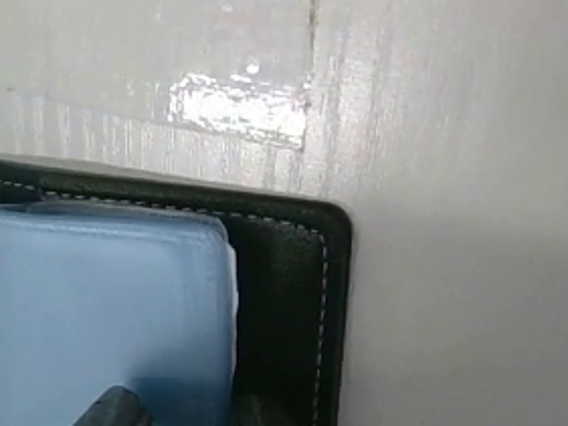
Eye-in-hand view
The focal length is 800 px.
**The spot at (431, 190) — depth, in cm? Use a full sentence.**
The spot at (431, 190) is at a depth of 12.5 centimeters.

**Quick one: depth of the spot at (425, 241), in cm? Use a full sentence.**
Relative to the camera, the spot at (425, 241) sits at a depth of 12.8 centimeters.

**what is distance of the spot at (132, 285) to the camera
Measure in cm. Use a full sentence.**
From the lens, the spot at (132, 285) is about 13.9 centimeters away.

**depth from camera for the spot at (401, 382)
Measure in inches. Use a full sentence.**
Seen from the camera, the spot at (401, 382) lies at a depth of 5.4 inches.

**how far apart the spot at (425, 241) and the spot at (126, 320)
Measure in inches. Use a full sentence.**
A string stretched from the spot at (425, 241) to the spot at (126, 320) would measure 2.2 inches.

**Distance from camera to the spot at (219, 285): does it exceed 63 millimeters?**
Yes.

